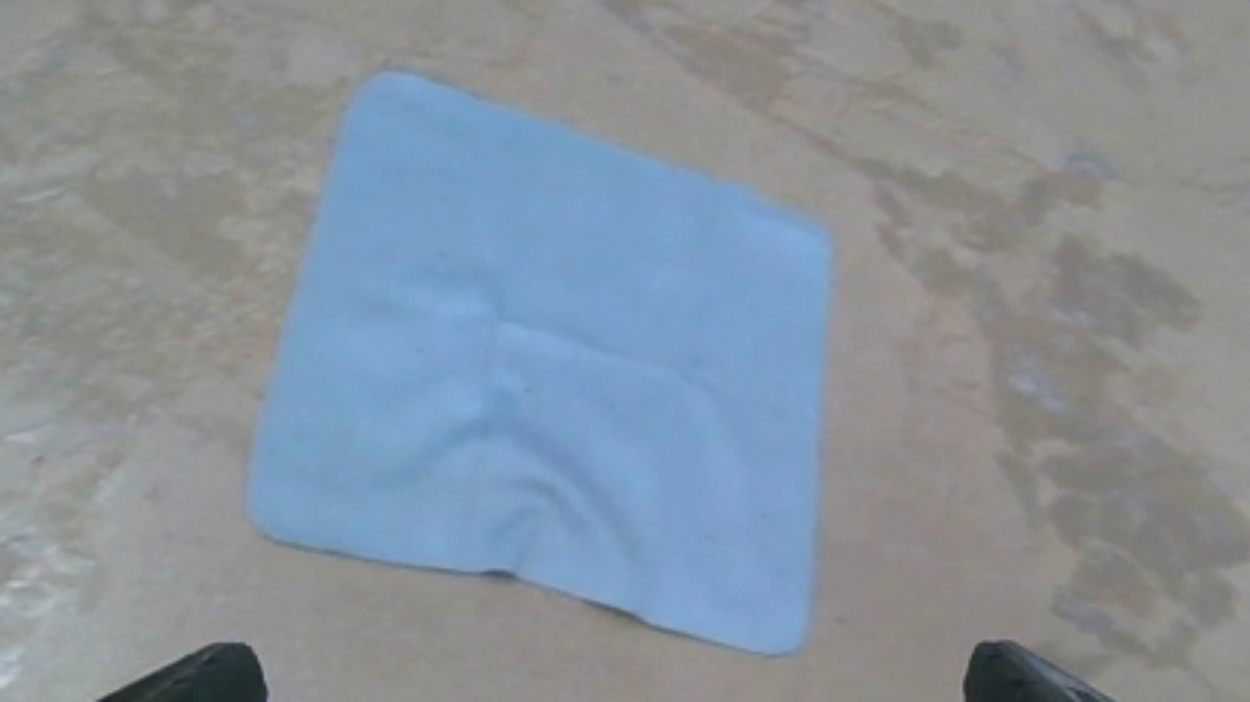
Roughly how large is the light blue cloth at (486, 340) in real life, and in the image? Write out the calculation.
True span ≈ 13.8 cm
Edge pixels: (295, 296), (820, 419)
Span in the image = √((820 − 295)² + (419 − 296)²) = 539 px
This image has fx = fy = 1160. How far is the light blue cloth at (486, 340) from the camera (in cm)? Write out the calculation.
Depth = focal length × true span ÷ span in the image = 1160 × 13.8 ÷ 539 = 29.7 cm
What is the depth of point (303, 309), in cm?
27.0
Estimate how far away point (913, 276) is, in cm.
34.8
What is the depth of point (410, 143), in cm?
29.9
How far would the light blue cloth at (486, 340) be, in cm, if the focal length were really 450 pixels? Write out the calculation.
Depth = focal length × true span ÷ span in the image = 450 × 13.8 ÷ 539 = 11.5 cm
